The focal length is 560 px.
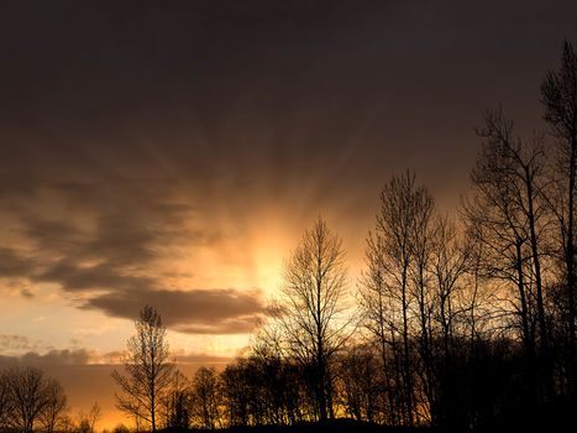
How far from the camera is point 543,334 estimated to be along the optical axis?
27.5 meters

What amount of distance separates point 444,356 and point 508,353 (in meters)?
5.63

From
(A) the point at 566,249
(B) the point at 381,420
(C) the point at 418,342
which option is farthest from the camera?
(B) the point at 381,420

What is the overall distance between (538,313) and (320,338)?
13084mm

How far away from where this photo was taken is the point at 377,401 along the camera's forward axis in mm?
72924

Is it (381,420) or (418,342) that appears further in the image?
(381,420)

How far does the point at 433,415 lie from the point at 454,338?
8246 millimetres

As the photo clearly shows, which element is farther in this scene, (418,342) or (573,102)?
(418,342)

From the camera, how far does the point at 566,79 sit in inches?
1126

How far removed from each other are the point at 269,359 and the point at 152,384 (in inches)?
991

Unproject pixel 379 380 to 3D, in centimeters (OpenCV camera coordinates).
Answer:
(1251, 2264, 7850)

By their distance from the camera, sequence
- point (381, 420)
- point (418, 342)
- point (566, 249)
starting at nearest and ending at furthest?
point (566, 249), point (418, 342), point (381, 420)

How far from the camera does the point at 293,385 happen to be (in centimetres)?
7890

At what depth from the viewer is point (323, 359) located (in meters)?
36.8

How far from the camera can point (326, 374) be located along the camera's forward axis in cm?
4011

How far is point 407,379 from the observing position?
35454mm

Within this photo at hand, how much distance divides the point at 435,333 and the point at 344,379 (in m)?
39.2

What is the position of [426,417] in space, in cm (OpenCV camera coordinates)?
(980, 1434, 4086)

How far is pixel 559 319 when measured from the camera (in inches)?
1412

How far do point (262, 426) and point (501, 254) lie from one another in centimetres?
1937

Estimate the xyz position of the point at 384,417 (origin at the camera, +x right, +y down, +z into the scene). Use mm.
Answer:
(11588, 24384, 68995)

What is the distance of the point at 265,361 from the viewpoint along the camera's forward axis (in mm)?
78837
